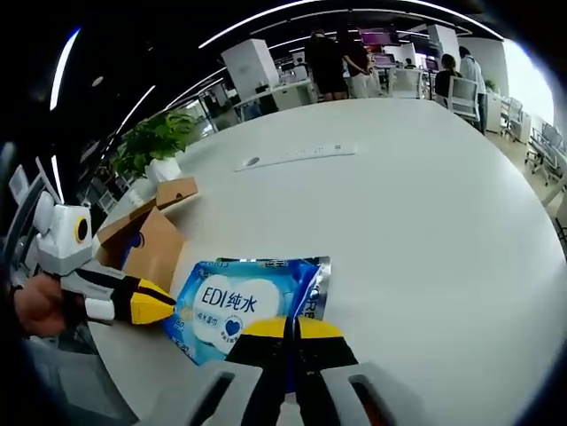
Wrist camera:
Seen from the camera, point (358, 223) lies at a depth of nine inches.
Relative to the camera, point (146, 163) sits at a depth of nineteen inches.
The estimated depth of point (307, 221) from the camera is ten inches.
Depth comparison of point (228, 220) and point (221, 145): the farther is point (221, 145).
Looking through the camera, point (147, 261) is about nine inches away.
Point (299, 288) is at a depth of five inches.
